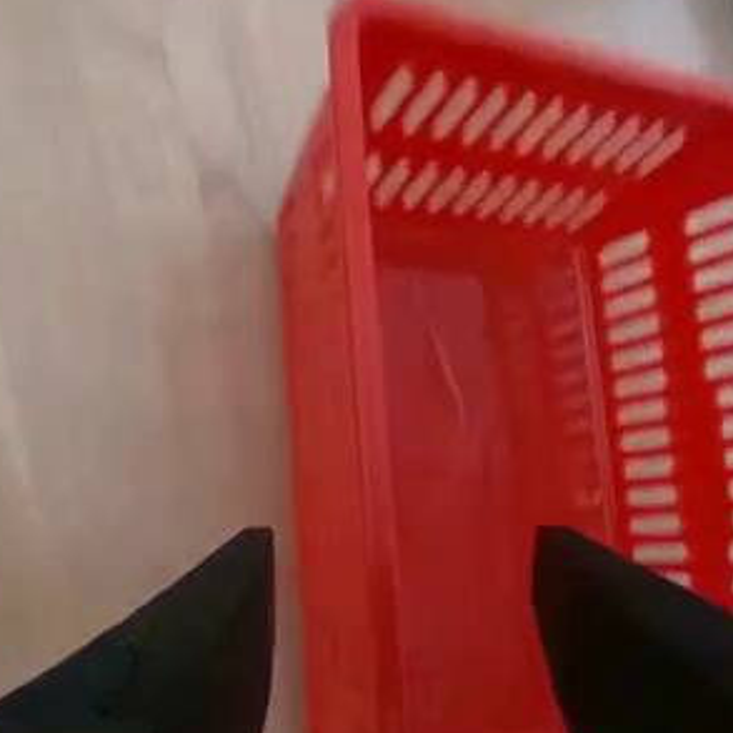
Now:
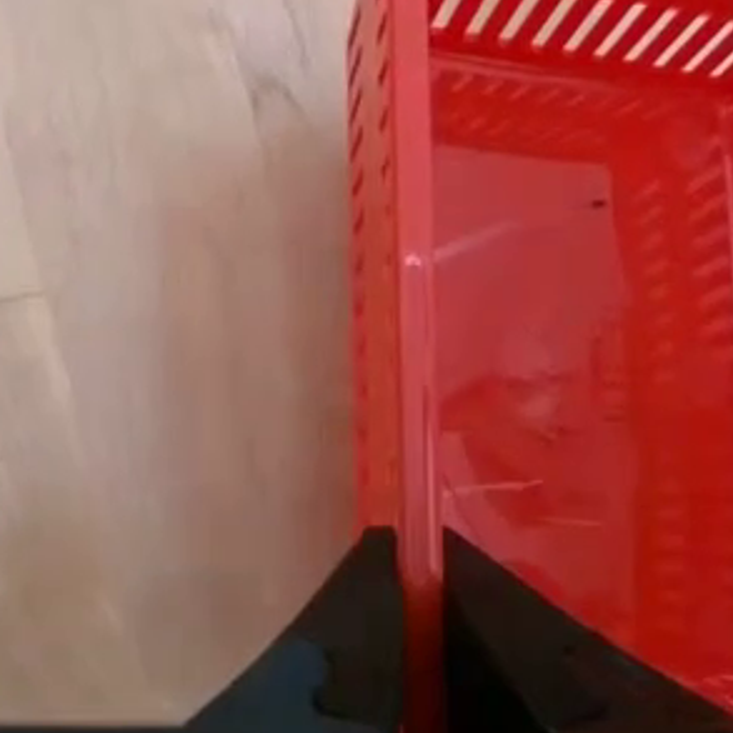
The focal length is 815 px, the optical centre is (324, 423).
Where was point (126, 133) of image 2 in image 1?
[84, 230]
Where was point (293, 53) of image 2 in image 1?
[242, 154]
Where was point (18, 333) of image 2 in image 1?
out of view
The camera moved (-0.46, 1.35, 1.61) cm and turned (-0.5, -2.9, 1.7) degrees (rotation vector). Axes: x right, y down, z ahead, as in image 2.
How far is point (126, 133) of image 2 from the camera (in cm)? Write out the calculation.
Same point in image 1: (84, 230)
Lens distortion: small
Corrected for the turn = (84, 230) rotated by (0.5, 2.9, -1.7) degrees = (122, 232)
Disparity in y = 232 - 133 = 99 px
Pixels from centre = 232 - 423 = -191 px
Depth = (focal length × move down - pixels from centre × move ahead) / disparity = (815 × 1.35 - (-191) × 1.61) / 99 = (1100.25 - (-307.51)) / 99 = 1407.76 / 99 = 14.2 cm
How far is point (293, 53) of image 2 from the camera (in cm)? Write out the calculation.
Same point in image 1: (242, 154)
Lens distortion: small
Corrected for the turn = (242, 154) rotated by (0.5, 2.9, -1.7) degrees = (275, 149)
Disparity in y = 149 - 53 = 96 px
Pixels from centre = 149 - 423 = -274 px
Depth = (focal length × move down - pixels from centre × move ahead) / disparity = (815 × 1.35 - (-274) × 1.61) / 96 = (1100.25 - (-441.14)) / 96 = 1541.39 / 96 = 16.1 cm
